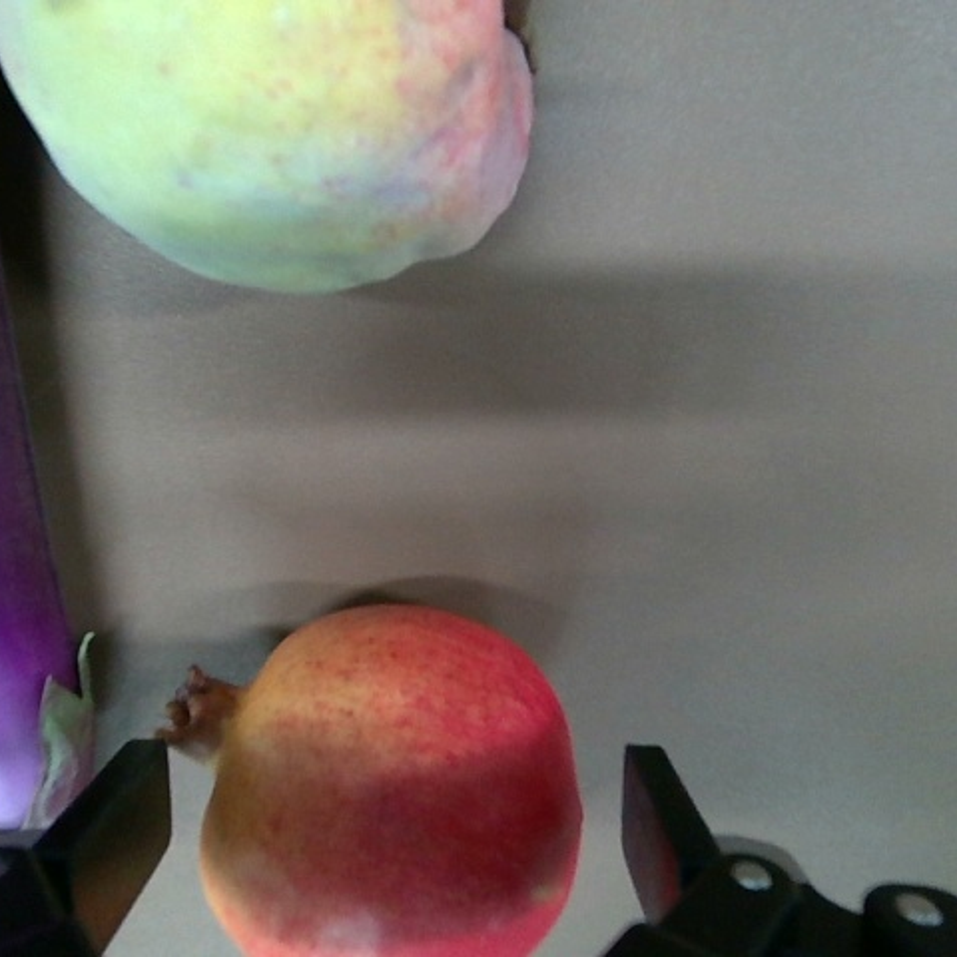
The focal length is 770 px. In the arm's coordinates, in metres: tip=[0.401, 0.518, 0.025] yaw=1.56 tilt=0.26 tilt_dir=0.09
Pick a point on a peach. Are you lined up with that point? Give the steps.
Peach: pixel (258, 120)
Where the gripper would land: (402, 762)
Error right in the picture: about -0.011 m
Error up in the picture: about 0.121 m
Picture right, in the arm's axes = (cos(yaw), sin(yaw)) = (cos(1.56), sin(1.56)) = (0.011, 1.000)
Picture up, in the arm's axes = (-sin(yaw), cos(yaw)) = (-1.000, 0.011)
Move = error right * picture right + error up * picture up = -0.011 * (0.011, 1.000) + 0.121 * (-1.000, 0.011) = (-0.121, -0.010) m
New position = tip + move = (0.401, 0.518) + (-0.121, -0.010) = (0.280, 0.508) m
Distance to move = sqrt((-0.121)^2 + (-0.010)^2) = 0.121 m
Lined up (within 0.02 m)? 0.121 >= 0.02, so no
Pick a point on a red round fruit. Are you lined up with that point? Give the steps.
Red round fruit: pixel (389, 798)
Where the gripper would land: (402, 762)
Error right in the picture: about 0.000 m
Error up in the picture: about 0.019 m, after correcting for the viewing angle (in raw pixels, the point is below the landing spot)
Picture right, in the arm's axes = (cos(yaw), sin(yaw)) = (cos(1.56), sin(1.56)) = (0.011, 1.000)
Picture up, in the arm's axes = (-sin(yaw), cos(yaw)) = (-1.000, 0.011)
Move = error right * picture right + error up * picture up = 0.000 * (0.011, 1.000) + 0.019 * (-1.000, 0.011) = (-0.019, 0.000) m
New position = tip + move = (0.401, 0.518) + (-0.019, 0.000) = (0.382, 0.518) m
Distance to move = sqrt((-0.019)^2 + 0.000^2) = 0.019 m
Lined up (within 0.02 m)? 0.019 < 0.02, so yes
